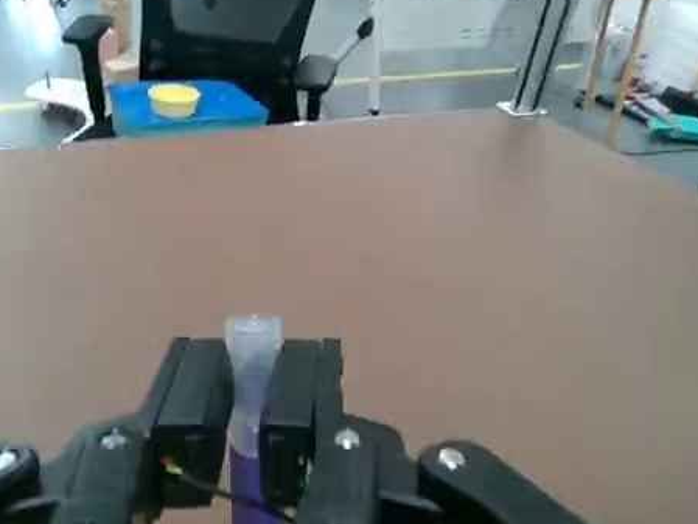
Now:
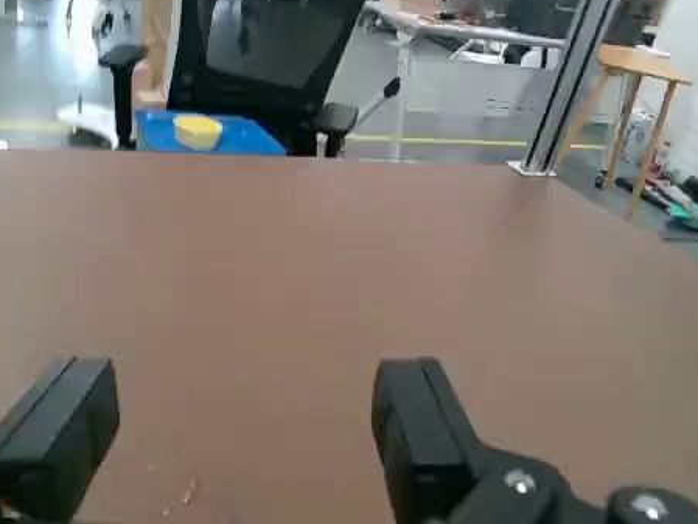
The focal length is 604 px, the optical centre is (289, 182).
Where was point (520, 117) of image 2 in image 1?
[496, 45]
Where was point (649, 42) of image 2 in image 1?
out of view
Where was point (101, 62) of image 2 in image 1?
[65, 38]
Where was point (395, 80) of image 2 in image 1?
[368, 20]
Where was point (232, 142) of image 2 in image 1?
[211, 107]
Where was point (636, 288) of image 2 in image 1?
[639, 225]
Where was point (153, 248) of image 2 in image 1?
[147, 243]
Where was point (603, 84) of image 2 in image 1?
[578, 3]
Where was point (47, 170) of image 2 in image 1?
[24, 170]
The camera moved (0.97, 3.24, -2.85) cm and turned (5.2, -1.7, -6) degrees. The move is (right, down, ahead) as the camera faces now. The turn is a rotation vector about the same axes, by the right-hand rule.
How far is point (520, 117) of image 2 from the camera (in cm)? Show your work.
Same point in image 1: (496, 45)
Lens distortion: small
Corrected for the turn = (496, 45) rotated by (-5.2, 1.7, 6) degrees = (523, 123)
Parallax in y = 123 − 117 = 6 px, too small to triangulate
Depth by eye ≈ 306.9 cm
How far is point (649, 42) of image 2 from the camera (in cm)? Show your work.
Same point in image 1: out of view, so can't triangulate
Depth by eye ≈ 382.6 cm
